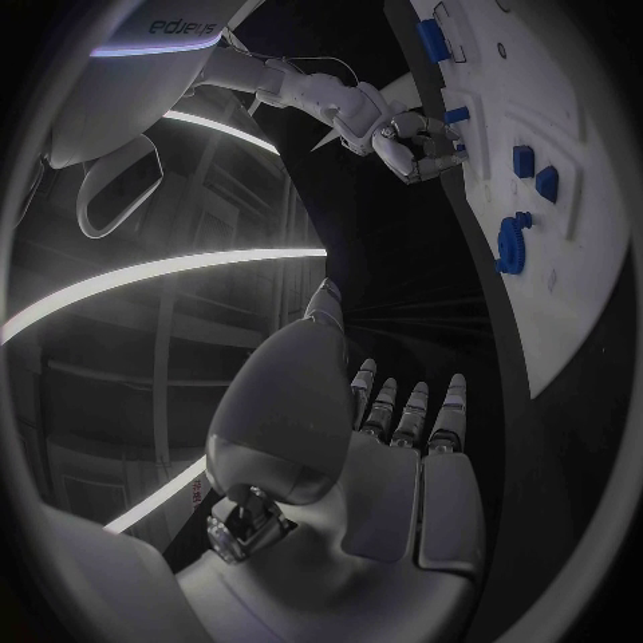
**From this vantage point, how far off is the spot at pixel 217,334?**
1.81 m

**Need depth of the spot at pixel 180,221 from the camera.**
1.54 m

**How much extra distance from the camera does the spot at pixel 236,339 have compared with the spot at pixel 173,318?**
0.52 m

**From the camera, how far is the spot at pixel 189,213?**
1.61 m

